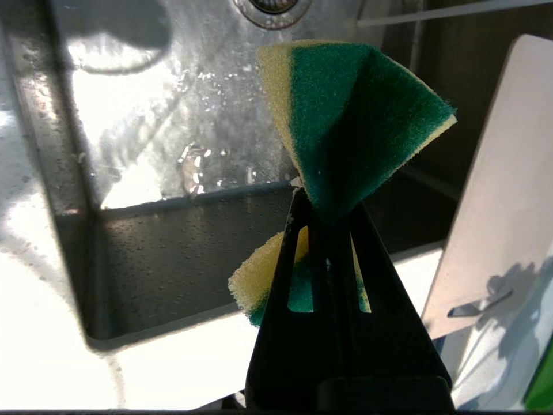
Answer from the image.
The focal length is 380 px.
Query: What's the camera's distance to the board near 534,173 (cm)? Answer in JSON.
Result: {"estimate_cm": 45.0}
Query: ok so the spot at 407,241 and the spot at 423,206, which one is further away from the camera in this shot
Answer in JSON.
Result: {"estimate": "spot at 423,206"}
Query: Figure out whether the spot at 427,157 or the spot at 524,180 is nearer the camera. Answer in JSON.
Result: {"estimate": "spot at 524,180"}
Query: Is it the case that the spot at 402,18 lies farther from the camera than the spot at 216,355? Answer in JSON.
Result: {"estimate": true}
Query: How far is the spot at 59,36 from me, looking through this camera (cm)? Answer in JSON.
Result: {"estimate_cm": 37.5}
